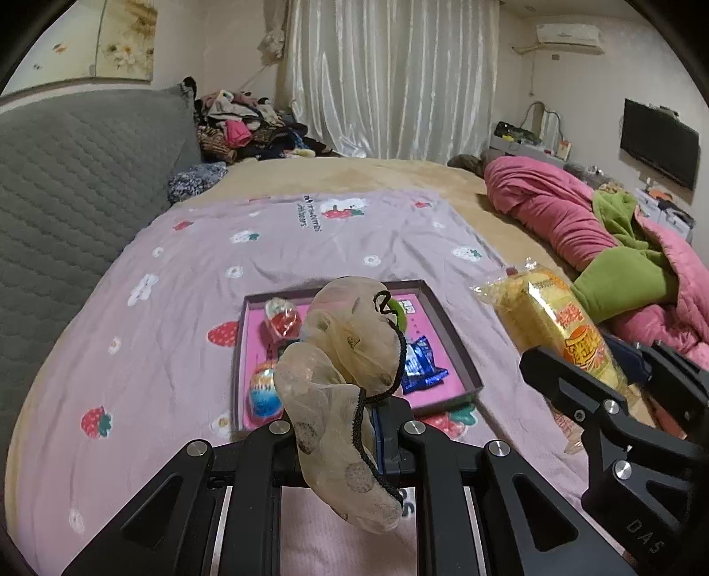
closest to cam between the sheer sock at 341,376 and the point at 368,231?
the sheer sock at 341,376

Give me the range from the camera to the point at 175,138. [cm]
94.3 centimetres

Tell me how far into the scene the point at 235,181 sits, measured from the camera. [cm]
105.1 centimetres

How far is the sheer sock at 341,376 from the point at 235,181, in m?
1.223 metres

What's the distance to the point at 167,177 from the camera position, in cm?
90.7 centimetres

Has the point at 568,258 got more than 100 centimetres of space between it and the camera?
no

